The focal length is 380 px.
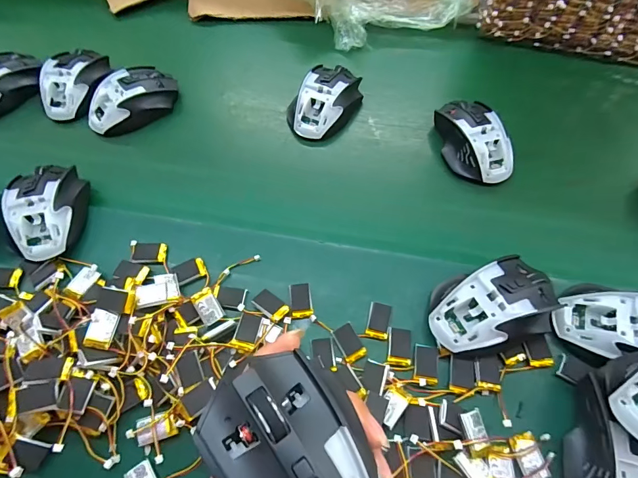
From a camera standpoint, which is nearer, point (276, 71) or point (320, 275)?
point (320, 275)

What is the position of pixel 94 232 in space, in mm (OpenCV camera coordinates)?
(-241, -7, 408)

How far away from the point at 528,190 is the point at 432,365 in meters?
0.23

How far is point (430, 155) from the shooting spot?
0.46 meters

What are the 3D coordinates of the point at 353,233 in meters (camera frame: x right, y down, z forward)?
(0.036, -0.006, 0.408)

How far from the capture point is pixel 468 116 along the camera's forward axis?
439 mm

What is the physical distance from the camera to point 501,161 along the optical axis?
43.3 cm

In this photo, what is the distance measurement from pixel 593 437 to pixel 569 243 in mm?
200

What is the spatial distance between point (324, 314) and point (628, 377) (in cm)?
23.5

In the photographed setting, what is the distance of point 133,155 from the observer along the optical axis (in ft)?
1.56

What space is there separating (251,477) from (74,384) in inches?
9.30

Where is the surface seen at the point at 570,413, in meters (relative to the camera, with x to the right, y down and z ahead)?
(0.206, 0.143, 0.315)

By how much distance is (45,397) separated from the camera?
314 millimetres

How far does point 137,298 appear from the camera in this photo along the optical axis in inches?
13.36

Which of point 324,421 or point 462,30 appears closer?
point 324,421

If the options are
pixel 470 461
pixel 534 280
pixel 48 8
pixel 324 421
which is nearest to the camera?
pixel 324 421

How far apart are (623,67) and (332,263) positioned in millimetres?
492

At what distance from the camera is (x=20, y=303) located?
34.1 cm

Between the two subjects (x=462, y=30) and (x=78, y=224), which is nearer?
(x=78, y=224)

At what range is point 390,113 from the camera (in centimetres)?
49.4

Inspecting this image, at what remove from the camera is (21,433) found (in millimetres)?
306

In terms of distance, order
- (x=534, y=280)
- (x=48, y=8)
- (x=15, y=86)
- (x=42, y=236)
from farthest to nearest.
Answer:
(x=48, y=8)
(x=15, y=86)
(x=42, y=236)
(x=534, y=280)

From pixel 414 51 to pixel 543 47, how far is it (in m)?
0.18
